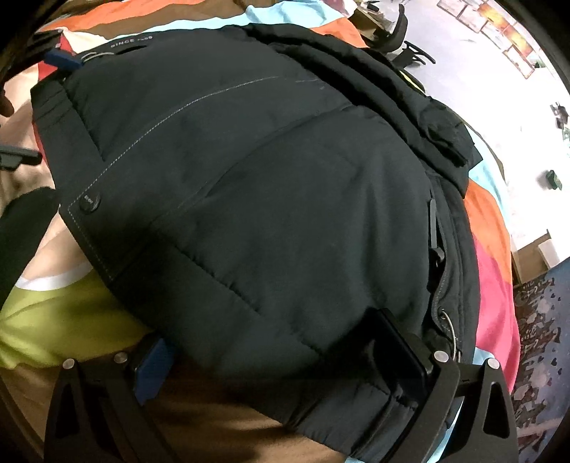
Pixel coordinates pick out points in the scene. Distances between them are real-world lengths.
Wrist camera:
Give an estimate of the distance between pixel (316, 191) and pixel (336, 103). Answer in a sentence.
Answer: Between pixel (316, 191) and pixel (336, 103), the distance is 0.180 m.
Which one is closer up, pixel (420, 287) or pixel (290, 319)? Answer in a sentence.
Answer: Of pixel (420, 287) and pixel (290, 319), the one in front from the camera's view is pixel (290, 319).
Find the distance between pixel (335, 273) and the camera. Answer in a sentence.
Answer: Pixel (335, 273) appears at a camera distance of 0.109 m.
